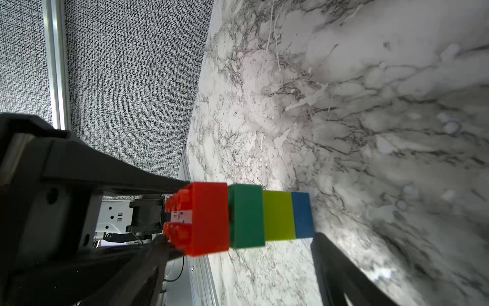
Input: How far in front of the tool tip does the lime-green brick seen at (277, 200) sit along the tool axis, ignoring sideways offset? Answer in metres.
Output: Roughly 0.034 m.
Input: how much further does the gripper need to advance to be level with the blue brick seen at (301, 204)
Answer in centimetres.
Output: 4.1 cm more.
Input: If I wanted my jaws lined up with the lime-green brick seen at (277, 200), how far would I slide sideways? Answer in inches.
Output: 1.1 in to the right or so.
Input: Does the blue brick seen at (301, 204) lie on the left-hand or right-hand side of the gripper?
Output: Looks like right.
